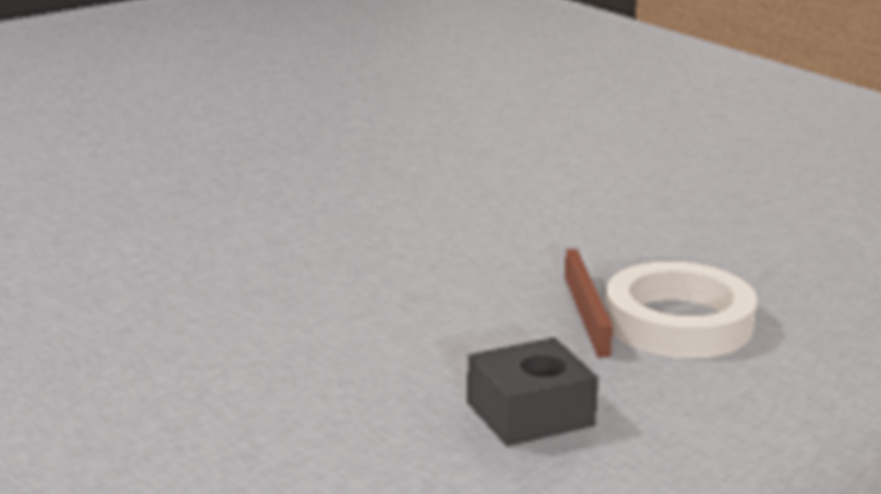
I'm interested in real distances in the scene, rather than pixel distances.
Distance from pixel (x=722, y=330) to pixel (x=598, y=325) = 0.086m
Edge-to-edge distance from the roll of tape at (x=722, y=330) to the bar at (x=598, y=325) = 0.007m
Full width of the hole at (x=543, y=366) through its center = 0.029m
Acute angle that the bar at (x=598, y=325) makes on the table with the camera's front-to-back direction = 6 deg
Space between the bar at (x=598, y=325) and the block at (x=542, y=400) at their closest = 0.049m
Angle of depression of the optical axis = 24 deg
